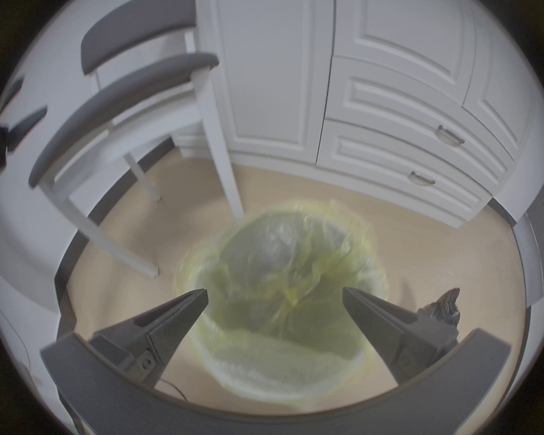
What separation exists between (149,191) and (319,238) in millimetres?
702

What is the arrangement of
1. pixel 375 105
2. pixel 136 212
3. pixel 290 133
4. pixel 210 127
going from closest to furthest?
pixel 210 127 < pixel 375 105 < pixel 290 133 < pixel 136 212

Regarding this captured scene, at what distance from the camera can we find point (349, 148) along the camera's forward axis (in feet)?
1.404

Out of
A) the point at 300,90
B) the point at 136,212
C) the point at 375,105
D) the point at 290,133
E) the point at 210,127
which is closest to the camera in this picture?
the point at 210,127

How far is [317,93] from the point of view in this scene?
1.089 ft

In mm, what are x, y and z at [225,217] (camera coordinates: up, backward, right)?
(4, -506, -160)

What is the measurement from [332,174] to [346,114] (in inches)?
9.18

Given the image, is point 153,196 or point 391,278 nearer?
point 391,278

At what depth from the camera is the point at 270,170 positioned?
0.650 meters

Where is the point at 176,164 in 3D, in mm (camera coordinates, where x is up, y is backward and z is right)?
(318, -755, -565)

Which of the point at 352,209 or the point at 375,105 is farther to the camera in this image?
the point at 352,209

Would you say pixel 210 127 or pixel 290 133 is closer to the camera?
pixel 210 127

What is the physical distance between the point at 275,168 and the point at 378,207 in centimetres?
45.9

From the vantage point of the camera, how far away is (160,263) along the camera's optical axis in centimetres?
40.6

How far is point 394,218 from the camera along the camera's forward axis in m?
0.470

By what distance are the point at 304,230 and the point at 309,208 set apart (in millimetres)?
31

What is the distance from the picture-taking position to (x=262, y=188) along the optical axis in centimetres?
58.5

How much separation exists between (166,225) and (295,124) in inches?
23.64

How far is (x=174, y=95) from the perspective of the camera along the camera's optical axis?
135 millimetres

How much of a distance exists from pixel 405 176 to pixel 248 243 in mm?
572

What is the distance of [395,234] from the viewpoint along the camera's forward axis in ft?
1.410

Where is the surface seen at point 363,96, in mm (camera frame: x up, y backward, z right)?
(328, -287, 248)

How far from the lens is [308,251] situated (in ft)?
0.692
